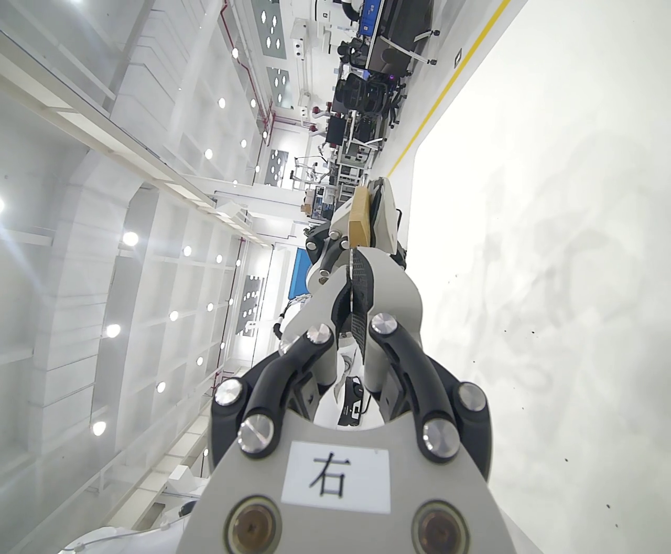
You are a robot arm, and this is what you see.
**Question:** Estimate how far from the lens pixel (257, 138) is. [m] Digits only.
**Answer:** 5.86

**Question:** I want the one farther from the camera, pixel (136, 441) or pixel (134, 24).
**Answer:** pixel (136, 441)

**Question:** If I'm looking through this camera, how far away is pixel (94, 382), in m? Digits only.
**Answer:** 2.93

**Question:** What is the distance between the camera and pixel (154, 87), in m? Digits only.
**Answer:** 3.02

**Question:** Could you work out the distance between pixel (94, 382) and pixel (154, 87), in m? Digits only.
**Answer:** 3.84

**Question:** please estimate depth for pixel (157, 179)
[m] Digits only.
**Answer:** 3.29

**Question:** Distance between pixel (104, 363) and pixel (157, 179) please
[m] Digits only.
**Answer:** 2.54

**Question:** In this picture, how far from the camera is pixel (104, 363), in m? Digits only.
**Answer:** 3.05

